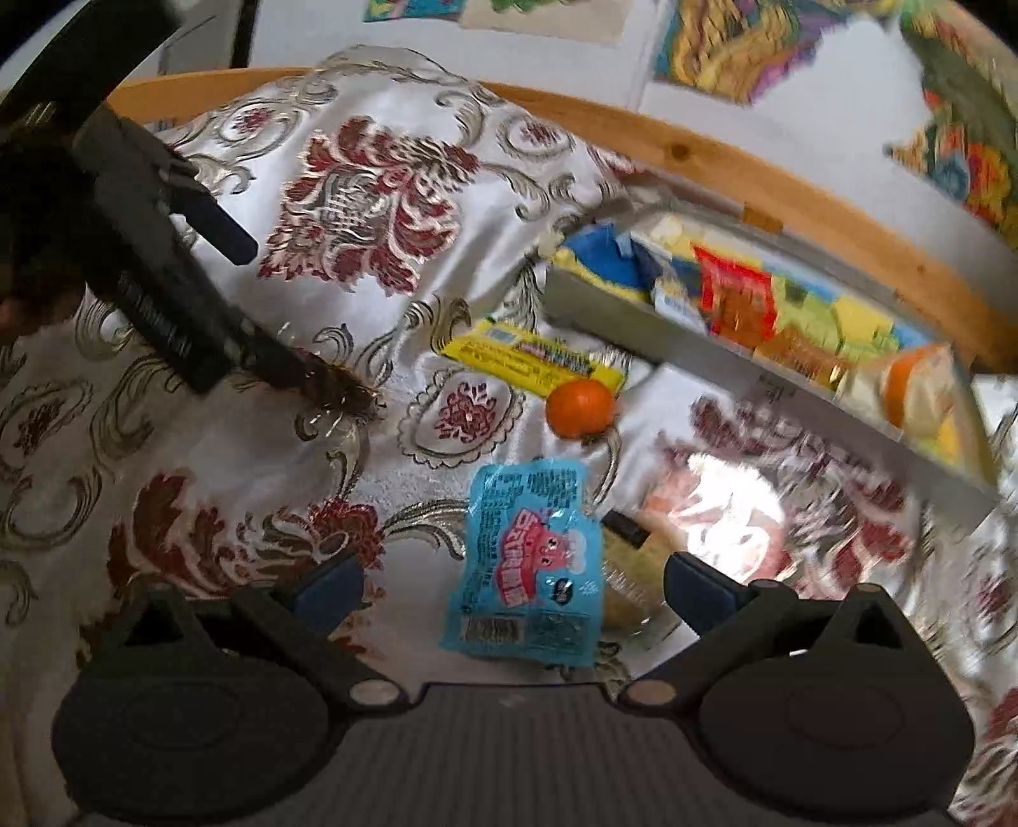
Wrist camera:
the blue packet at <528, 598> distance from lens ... 18.4cm
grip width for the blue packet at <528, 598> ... 5.9cm
